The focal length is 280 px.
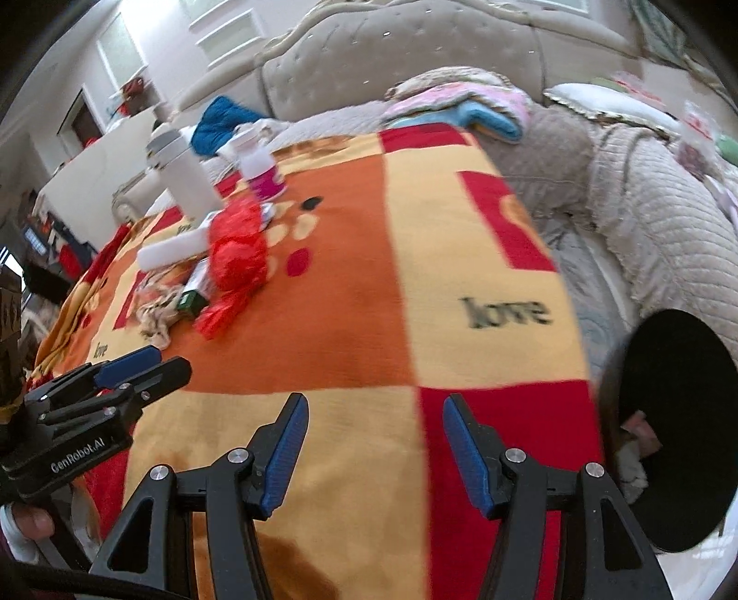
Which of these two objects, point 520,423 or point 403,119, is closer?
point 520,423

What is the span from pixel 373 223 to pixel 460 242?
78mm

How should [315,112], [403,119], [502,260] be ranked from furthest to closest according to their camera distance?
[315,112] > [403,119] > [502,260]

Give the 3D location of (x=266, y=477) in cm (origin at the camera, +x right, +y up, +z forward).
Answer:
(-2.9, -4.2, 6.9)

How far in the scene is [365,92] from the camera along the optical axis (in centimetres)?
106.0

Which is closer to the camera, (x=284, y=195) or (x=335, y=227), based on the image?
(x=335, y=227)

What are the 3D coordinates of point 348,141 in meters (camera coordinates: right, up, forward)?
(-0.040, 0.319, 0.411)

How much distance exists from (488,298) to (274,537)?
191 millimetres

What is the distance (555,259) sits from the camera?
2.582ft

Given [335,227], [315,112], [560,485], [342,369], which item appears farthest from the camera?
[315,112]

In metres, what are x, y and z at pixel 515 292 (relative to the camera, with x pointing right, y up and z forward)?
(0.095, 0.023, 0.170)

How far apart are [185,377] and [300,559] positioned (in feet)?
0.41

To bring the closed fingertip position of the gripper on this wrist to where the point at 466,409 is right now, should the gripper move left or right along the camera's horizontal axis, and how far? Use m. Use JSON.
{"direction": "right", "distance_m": 0.035}

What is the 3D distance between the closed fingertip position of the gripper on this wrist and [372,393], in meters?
0.02

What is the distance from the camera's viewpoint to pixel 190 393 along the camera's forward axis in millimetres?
191

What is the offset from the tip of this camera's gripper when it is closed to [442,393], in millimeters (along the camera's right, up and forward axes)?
(36, 2, 13)

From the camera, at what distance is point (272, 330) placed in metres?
0.20

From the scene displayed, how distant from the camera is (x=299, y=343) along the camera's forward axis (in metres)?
0.19

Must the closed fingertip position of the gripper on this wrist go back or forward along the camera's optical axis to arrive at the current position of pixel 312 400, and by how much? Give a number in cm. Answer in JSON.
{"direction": "forward", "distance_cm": 3.0}

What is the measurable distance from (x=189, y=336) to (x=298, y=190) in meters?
0.23

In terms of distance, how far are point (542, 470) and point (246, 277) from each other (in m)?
0.23

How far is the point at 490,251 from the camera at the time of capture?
0.19 metres

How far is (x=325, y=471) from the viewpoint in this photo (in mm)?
131

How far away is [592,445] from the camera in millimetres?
110

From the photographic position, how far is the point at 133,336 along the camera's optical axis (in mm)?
268

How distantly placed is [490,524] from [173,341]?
294 millimetres

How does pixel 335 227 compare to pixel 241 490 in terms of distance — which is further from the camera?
pixel 335 227
